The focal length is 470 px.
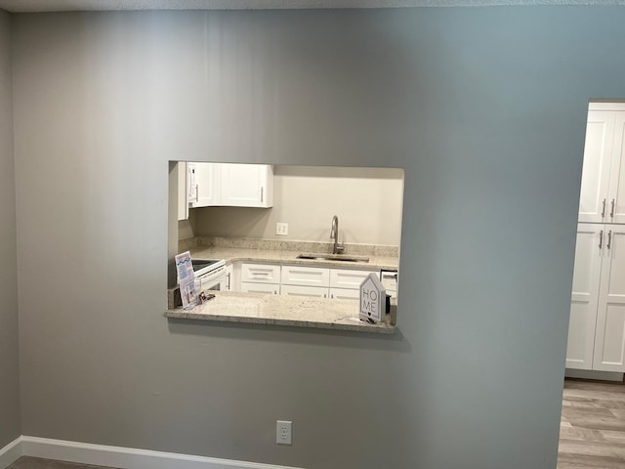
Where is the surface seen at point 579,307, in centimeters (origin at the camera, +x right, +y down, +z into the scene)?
(220, 60, 387)

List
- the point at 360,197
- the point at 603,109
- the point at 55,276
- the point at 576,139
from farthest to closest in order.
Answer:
the point at 360,197, the point at 603,109, the point at 55,276, the point at 576,139

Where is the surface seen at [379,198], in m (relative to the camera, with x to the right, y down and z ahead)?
(0.64, -0.34, 4.49)

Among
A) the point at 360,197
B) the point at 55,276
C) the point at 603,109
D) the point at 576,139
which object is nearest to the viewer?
the point at 576,139

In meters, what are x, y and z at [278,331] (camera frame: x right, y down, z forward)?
(-0.17, 0.50, 2.43)

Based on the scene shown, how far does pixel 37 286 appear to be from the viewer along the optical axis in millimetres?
2609

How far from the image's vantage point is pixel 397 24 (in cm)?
221

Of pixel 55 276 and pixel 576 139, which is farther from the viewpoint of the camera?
pixel 55 276

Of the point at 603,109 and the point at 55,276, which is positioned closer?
the point at 55,276

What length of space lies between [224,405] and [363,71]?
1845 millimetres

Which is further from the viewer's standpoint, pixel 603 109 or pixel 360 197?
pixel 360 197

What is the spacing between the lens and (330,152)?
7.57ft

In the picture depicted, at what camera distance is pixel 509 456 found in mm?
2318

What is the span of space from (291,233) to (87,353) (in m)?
2.38

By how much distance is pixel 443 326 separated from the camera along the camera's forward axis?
2.32 m

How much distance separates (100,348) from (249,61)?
1.73 m

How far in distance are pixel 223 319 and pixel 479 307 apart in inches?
50.5

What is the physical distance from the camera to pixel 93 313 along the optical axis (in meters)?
2.57

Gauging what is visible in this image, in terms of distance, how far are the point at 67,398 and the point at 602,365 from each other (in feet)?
13.1

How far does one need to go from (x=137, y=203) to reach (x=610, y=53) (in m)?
2.39

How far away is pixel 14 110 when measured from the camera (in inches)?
99.1

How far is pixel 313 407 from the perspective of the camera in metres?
2.43

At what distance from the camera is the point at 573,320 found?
3891 millimetres
